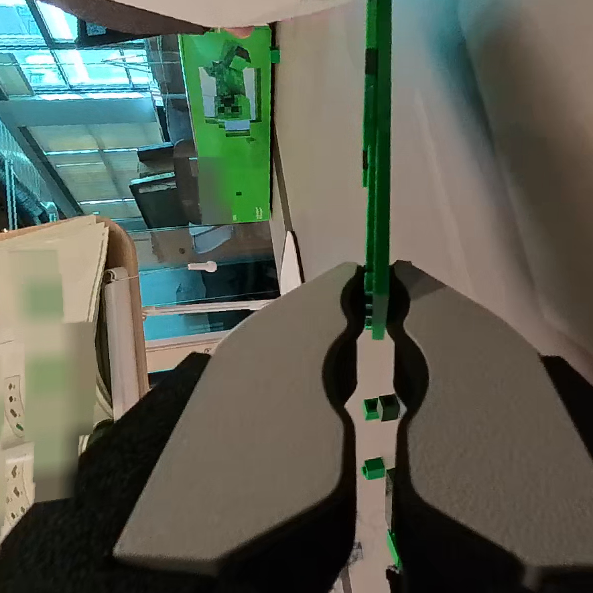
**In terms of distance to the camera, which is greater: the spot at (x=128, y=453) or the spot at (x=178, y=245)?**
The spot at (x=178, y=245).

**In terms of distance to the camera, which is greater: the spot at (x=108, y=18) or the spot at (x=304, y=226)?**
The spot at (x=304, y=226).

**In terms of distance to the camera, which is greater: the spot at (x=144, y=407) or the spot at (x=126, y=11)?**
The spot at (x=126, y=11).

